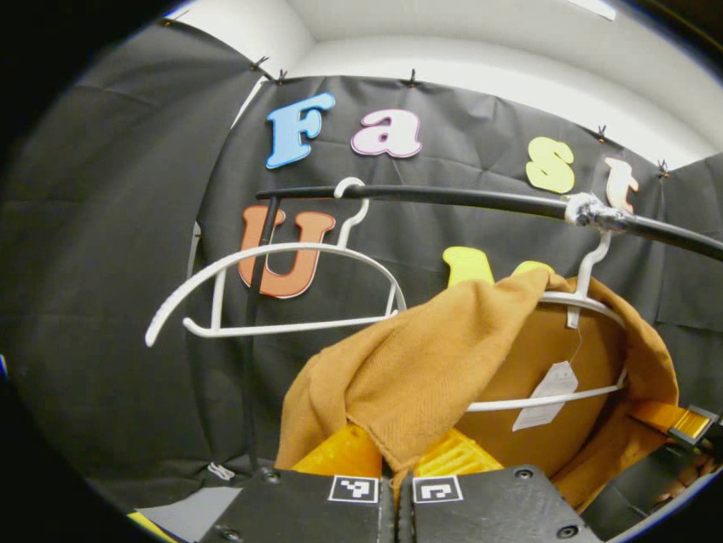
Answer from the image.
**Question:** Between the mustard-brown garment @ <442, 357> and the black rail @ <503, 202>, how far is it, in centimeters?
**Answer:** Close to 13.9cm.

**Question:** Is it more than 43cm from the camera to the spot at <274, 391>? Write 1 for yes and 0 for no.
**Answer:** 1

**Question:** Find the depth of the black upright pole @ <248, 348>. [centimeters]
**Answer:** The depth is 39.5cm.

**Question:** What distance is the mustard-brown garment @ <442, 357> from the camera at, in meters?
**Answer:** Around 0.119m.

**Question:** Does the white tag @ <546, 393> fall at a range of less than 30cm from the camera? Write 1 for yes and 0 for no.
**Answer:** 1

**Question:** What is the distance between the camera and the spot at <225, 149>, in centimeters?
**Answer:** Depth: 77.3cm.

